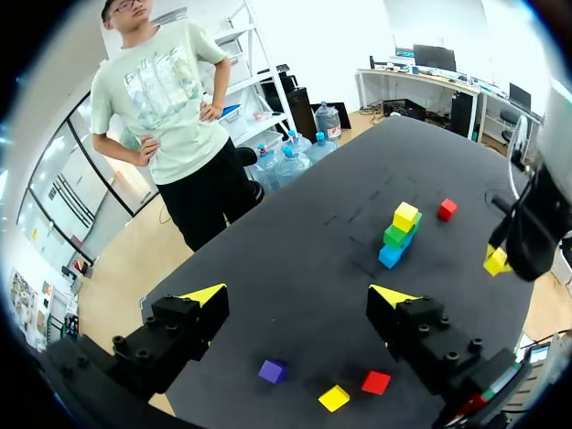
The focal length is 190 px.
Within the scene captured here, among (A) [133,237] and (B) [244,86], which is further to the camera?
(A) [133,237]

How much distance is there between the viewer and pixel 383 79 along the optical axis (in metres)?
2.216

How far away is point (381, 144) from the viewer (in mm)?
541

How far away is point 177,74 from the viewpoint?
37.8 cm

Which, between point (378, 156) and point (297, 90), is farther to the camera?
point (297, 90)

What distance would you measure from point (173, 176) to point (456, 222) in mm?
780

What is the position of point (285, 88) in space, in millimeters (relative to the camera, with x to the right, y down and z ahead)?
(-27, -1300, 1679)

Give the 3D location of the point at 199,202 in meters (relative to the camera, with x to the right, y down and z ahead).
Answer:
(-0.312, -0.043, 0.641)

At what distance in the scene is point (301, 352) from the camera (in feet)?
0.792

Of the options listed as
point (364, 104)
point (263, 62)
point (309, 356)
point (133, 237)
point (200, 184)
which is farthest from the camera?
point (364, 104)

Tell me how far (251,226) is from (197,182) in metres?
0.300

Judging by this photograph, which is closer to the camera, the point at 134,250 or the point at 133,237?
the point at 134,250

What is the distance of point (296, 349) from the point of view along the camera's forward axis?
247mm

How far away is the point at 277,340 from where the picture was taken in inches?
10.44

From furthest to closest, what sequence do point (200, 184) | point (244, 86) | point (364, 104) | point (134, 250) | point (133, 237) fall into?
point (364, 104)
point (133, 237)
point (134, 250)
point (244, 86)
point (200, 184)

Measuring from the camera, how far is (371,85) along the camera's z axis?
2.242 meters

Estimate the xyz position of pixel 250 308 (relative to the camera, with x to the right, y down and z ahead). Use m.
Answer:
(-0.067, 0.171, 0.318)

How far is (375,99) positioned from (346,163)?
9.340 ft

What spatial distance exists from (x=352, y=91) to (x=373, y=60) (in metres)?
0.604

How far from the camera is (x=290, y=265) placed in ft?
1.170

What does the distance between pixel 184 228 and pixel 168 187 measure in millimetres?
184

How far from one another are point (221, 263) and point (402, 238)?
368mm

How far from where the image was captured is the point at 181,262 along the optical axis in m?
1.517
